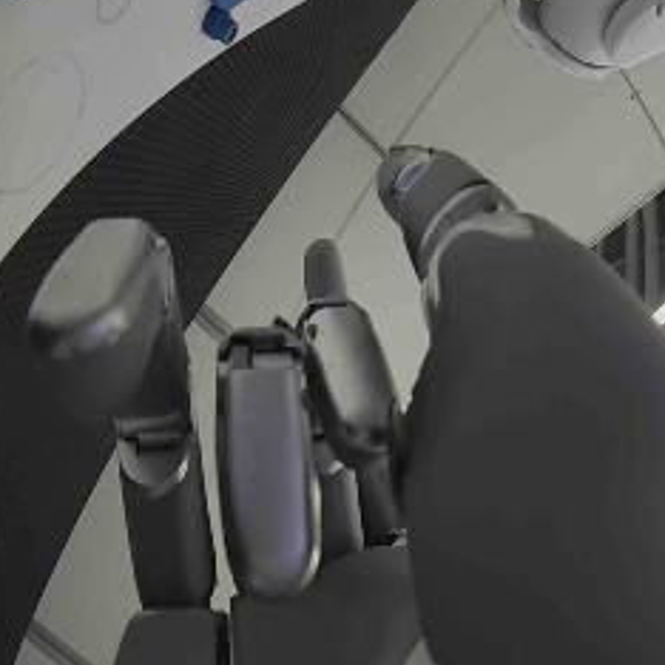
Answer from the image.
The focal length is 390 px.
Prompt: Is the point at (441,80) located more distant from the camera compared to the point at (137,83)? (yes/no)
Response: yes

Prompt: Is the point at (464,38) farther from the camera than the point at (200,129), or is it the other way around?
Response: the point at (464,38)

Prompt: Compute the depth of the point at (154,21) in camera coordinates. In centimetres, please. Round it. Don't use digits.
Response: twenty centimetres

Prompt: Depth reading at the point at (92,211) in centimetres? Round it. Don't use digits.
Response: twenty-seven centimetres

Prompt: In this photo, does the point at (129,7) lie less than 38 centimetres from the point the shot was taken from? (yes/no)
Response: yes

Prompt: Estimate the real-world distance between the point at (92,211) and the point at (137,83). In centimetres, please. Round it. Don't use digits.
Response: nine centimetres

